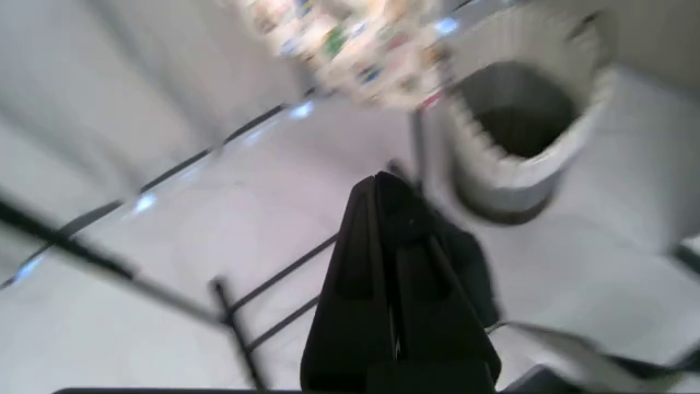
the point at (x=85, y=312)-the point at (x=485, y=60) closer to camera: point at (x=485, y=60)
direct distance the point at (x=37, y=188)–the point at (x=485, y=60) (feet): 5.2
estimated 3D distance, the point at (x=299, y=118) to the point at (x=185, y=217) (feet): 2.0
deeper object, the point at (x=477, y=108) vs the point at (x=299, y=118): point at (x=299, y=118)
camera range to the point at (x=37, y=188) (feet): 4.2
